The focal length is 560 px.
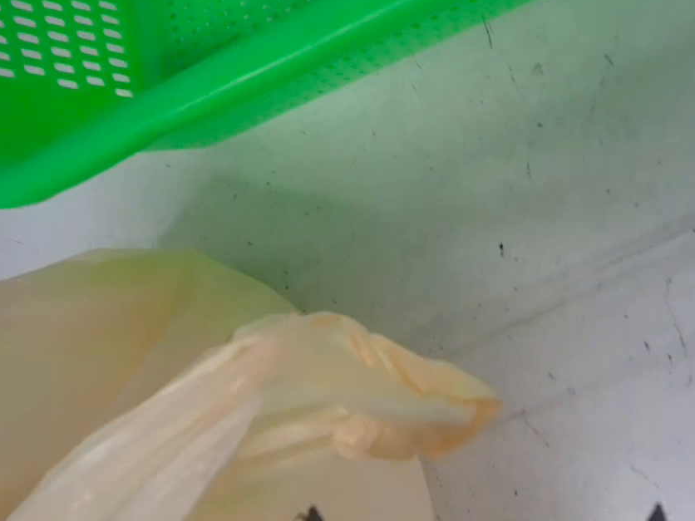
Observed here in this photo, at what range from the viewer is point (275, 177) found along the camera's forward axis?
28.1 centimetres

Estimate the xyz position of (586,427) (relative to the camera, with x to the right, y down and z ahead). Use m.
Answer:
(0.091, 0.060, 0.199)

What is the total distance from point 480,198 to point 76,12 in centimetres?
21.2

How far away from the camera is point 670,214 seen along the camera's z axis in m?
0.182

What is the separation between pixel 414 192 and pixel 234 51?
0.098 m

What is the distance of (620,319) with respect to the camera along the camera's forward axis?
0.630 ft

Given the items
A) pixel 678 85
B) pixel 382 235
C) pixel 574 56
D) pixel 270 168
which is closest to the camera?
pixel 678 85

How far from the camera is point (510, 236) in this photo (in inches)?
8.50

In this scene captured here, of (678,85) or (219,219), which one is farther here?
(219,219)

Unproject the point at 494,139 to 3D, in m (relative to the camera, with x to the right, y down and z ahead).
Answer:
(0.061, -0.047, 0.220)

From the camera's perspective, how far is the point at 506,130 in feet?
0.713

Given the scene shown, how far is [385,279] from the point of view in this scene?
248mm

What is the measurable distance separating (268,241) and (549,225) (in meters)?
0.136

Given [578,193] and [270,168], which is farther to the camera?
[270,168]

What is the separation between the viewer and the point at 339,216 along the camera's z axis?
261mm

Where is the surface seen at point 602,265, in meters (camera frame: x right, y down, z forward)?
(0.096, 0.002, 0.196)

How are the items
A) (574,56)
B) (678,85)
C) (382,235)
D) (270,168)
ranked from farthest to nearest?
(270,168)
(382,235)
(574,56)
(678,85)

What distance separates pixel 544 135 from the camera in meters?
0.209

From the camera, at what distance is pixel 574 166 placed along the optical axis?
20.2 cm

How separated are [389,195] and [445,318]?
5.6 centimetres

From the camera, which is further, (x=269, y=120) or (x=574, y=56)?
(x=269, y=120)

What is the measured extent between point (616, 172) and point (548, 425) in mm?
95

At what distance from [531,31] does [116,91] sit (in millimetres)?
202
